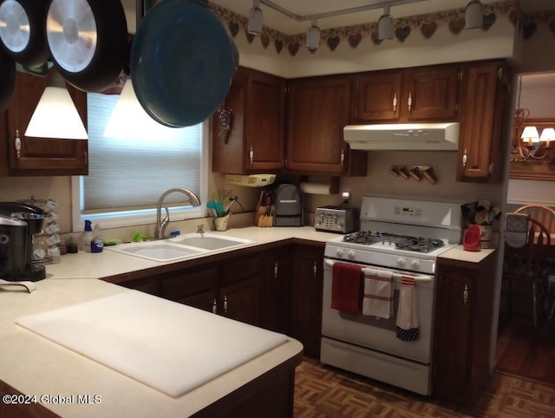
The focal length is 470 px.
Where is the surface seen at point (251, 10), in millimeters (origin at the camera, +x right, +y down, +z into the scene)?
(-140, -1086, 2553)

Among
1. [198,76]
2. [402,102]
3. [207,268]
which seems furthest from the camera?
[402,102]

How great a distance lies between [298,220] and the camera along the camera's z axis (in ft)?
12.8

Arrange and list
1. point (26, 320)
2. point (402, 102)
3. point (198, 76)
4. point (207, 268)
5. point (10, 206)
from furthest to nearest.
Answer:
point (402, 102) → point (207, 268) → point (10, 206) → point (26, 320) → point (198, 76)

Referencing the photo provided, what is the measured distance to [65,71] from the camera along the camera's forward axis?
99 cm

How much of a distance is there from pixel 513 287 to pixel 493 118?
224 centimetres

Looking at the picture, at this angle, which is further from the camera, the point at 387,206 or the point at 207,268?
the point at 387,206

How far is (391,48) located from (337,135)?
734 millimetres

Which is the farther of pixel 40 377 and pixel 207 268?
pixel 207 268

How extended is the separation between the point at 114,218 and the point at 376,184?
6.58 ft

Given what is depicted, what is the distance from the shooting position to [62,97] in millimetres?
1299

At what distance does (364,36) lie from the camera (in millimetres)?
3465

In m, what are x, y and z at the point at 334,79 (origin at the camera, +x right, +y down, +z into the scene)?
(0.44, -1.01, 3.63)

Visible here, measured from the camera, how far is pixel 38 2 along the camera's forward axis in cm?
103

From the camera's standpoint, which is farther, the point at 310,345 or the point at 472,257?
the point at 310,345

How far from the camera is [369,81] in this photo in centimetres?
344

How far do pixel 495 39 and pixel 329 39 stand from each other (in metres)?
1.22

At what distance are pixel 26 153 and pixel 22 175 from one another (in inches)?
4.3

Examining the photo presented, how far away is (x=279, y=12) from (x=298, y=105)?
76 cm

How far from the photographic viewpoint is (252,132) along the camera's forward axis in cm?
356

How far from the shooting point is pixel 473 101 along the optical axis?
3004mm

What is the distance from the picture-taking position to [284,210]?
3.87m

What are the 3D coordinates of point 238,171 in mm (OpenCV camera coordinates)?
(-298, -285, 3520)
